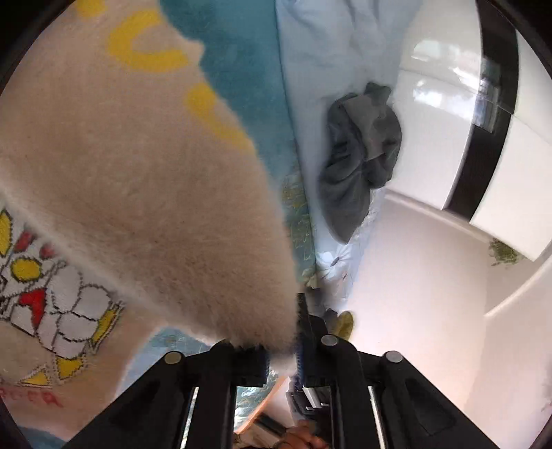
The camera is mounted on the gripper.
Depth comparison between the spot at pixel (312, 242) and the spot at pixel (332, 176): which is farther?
the spot at pixel (312, 242)

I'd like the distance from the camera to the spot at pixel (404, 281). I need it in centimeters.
118.6 cm

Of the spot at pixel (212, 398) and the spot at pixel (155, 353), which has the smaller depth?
the spot at pixel (212, 398)

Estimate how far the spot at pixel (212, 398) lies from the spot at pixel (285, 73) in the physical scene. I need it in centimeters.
27.3 cm

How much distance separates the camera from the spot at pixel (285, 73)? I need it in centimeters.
18.6 cm

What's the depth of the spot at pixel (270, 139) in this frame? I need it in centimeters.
22.0 cm

